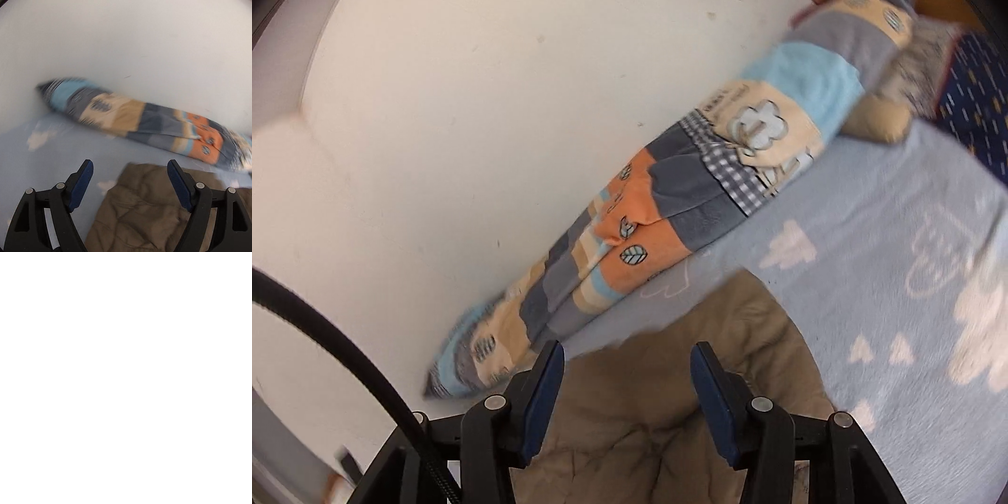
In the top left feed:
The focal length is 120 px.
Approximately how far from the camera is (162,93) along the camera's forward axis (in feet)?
2.95

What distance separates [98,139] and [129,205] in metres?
0.38

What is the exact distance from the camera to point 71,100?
0.55 m

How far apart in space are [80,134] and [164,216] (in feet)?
1.56

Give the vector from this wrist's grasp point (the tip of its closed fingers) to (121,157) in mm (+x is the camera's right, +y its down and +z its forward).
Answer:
(-22, 82, 326)

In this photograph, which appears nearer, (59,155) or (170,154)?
(59,155)

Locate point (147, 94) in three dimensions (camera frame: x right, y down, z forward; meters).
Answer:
(0.171, -0.253, 0.944)

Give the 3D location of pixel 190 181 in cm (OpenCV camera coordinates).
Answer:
(4.9, 4.2, 7.4)

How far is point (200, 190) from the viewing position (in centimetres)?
6.1

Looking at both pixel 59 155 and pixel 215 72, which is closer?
pixel 59 155

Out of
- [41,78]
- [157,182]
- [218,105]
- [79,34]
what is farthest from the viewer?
[218,105]

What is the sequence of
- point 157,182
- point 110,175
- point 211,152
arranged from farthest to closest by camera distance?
point 211,152
point 110,175
point 157,182

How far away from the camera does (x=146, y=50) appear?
0.81 metres

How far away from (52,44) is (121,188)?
2.682 ft

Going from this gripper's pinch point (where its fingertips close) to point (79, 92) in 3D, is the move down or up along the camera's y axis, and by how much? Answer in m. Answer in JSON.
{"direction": "up", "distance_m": 0.212}

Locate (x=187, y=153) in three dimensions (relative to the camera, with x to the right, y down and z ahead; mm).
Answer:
(287, 126, 499)

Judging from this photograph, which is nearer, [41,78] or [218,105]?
[41,78]

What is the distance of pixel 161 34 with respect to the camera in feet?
2.35

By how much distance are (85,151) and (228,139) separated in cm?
72.5

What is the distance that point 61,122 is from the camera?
1.919ft

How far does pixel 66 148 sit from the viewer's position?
1.399 ft

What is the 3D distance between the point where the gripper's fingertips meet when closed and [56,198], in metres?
0.09

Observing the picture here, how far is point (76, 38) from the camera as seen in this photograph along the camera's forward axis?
661 mm

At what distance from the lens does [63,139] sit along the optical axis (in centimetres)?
46.9

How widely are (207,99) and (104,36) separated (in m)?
1.05

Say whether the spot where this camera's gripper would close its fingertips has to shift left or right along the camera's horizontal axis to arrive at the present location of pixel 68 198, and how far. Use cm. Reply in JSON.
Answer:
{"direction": "left", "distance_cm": 4.4}

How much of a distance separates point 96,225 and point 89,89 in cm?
62.7
